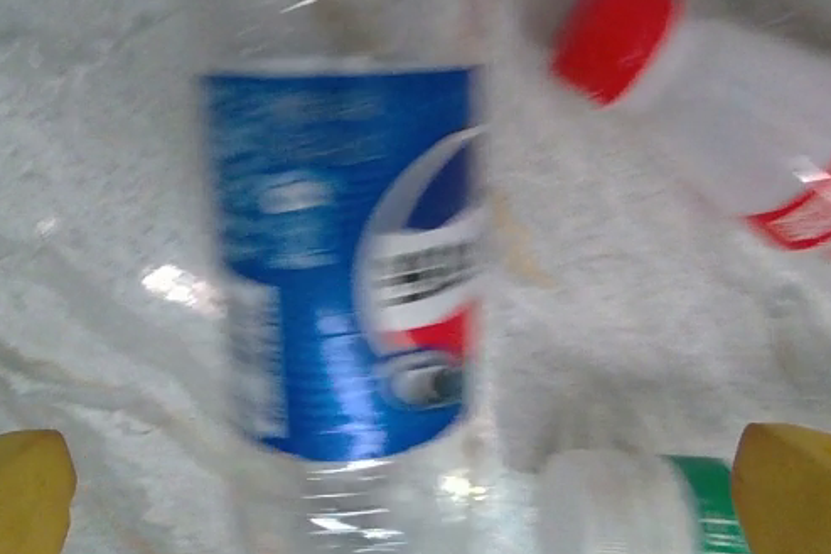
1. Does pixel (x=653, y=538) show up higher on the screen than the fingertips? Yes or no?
No.
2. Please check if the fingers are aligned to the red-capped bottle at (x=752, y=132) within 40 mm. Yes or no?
no
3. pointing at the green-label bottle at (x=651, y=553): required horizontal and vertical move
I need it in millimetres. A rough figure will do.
64 mm right and 75 mm down, then it's aligned.
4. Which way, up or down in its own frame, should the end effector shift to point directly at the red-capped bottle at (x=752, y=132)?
In gripper coordinates, the vertical direction toward the red-capped bottle at (x=752, y=132) is up.
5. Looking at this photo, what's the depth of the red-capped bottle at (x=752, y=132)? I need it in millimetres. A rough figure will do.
Approximately 145 mm.
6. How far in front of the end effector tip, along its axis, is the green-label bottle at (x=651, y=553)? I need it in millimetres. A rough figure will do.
Approx. 44 mm.
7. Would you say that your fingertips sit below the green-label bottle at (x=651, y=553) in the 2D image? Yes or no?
No.
